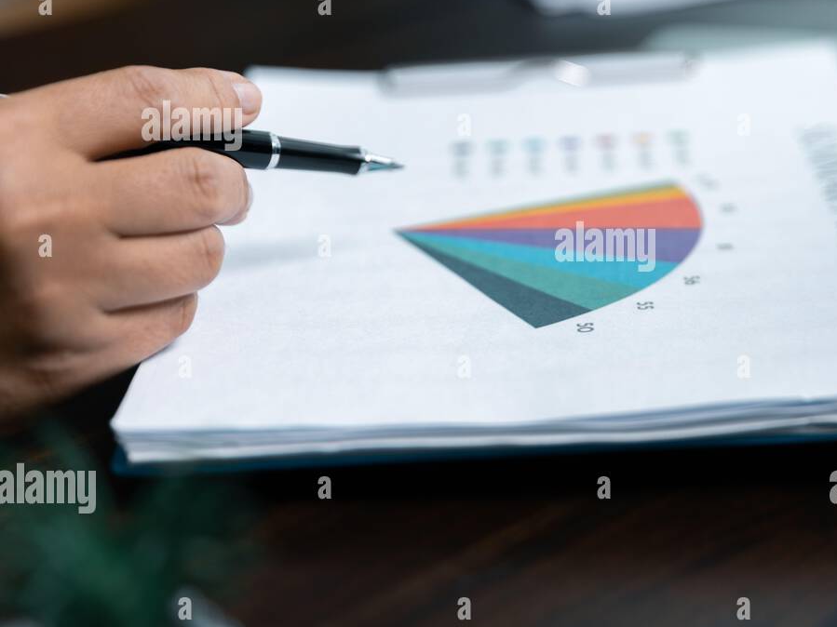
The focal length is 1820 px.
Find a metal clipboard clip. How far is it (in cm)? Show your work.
Position in the image: (536, 68)
Opposite edges: (382, 83), (698, 63)
Span in the image = √((698 − 382)² + (83 − 63)²) = 317 px
Physical span ≈ 11.4 cm
Depth = focal length × physical span / span in the image = 1820 × 11.4 / 317 = 65.5 cm
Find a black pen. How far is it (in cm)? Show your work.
Position in the image: (282, 154)
Opposite edges: (122, 152), (400, 164)
Span in the image = √((400 − 122)² + (164 − 152)²) = 278 px
Physical span ≈ 7.6 cm
Depth = focal length × physical span / span in the image = 1820 × 7.6 / 278 = 49.8 cm
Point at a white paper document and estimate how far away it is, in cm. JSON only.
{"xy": [572, 269], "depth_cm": 49.5}
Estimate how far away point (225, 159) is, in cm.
47.8
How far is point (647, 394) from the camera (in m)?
0.440
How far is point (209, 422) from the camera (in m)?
0.435
